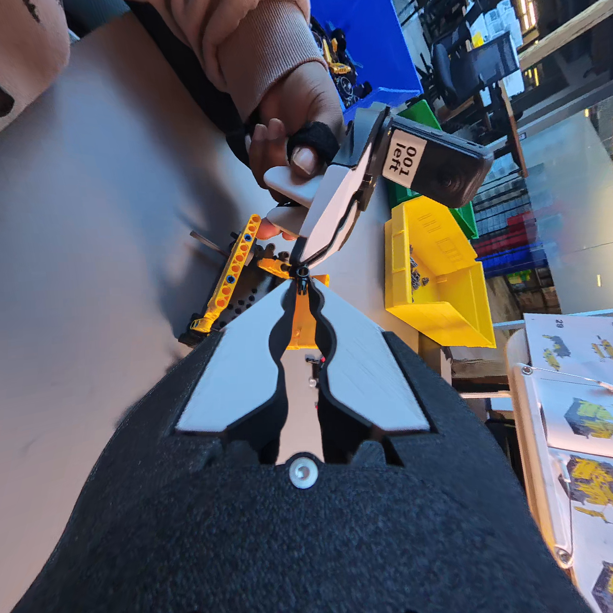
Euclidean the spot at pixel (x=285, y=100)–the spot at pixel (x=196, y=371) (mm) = 219
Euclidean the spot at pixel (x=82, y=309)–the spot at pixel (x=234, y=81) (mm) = 210
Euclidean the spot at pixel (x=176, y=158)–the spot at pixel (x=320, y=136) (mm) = 141
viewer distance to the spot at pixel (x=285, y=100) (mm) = 201
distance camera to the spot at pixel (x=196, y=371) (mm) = 79
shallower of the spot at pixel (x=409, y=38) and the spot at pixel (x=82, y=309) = spot at pixel (x=82, y=309)
